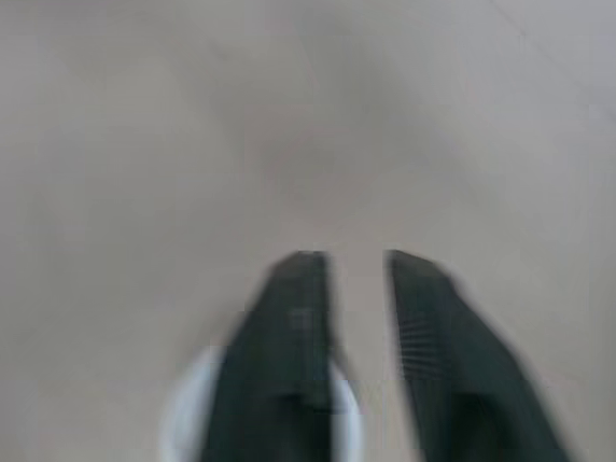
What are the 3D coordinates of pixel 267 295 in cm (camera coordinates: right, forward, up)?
(-0.7, 7.4, -1.1)

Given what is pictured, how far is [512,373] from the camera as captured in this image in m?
0.063

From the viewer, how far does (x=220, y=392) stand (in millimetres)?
61

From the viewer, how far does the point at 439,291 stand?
0.074 m

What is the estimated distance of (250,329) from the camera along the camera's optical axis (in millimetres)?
67

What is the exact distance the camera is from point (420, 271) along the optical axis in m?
0.080

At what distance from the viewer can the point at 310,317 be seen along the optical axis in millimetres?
69

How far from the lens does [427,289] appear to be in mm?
75

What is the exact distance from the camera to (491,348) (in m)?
0.065

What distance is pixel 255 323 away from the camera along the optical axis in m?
0.068
